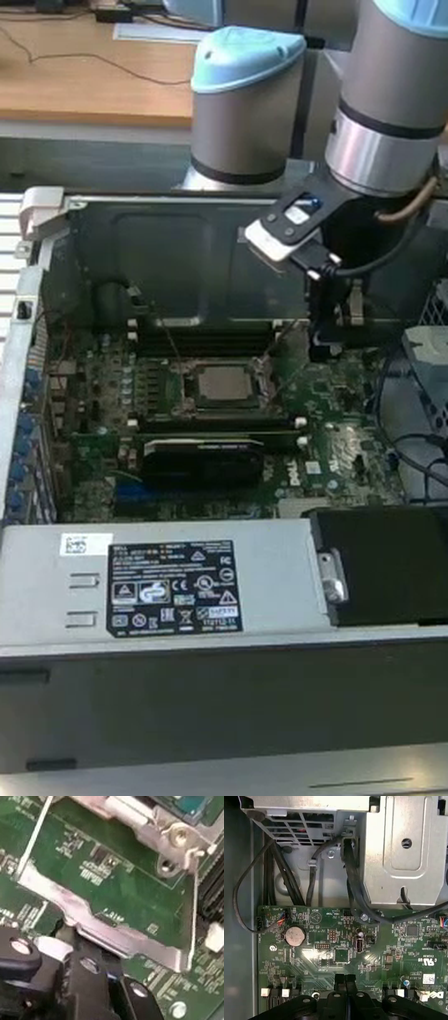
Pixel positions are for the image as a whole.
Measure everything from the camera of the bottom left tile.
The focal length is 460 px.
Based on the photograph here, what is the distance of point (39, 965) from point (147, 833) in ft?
0.279

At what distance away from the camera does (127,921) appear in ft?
0.655

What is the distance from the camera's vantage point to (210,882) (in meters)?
0.197

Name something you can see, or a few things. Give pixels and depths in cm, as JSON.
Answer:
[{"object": "cpu cover", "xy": [131, 809], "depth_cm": 17.8}]

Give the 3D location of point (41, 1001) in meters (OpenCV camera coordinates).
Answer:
(-0.017, 0.023, 0.111)

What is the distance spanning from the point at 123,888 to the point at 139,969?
0.039 metres

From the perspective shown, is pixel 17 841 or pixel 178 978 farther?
pixel 178 978

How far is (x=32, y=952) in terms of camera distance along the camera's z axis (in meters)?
0.116

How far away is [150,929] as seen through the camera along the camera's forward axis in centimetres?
20.3

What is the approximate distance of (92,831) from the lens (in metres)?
0.184

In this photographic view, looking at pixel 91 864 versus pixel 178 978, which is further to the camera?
pixel 178 978

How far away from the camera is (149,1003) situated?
0.128 metres

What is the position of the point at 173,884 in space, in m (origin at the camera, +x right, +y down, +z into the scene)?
(0.025, -0.009, 0.197)

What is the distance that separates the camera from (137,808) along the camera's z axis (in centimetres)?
17.8

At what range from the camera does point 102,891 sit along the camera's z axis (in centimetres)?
19.3

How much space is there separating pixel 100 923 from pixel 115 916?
0.141ft
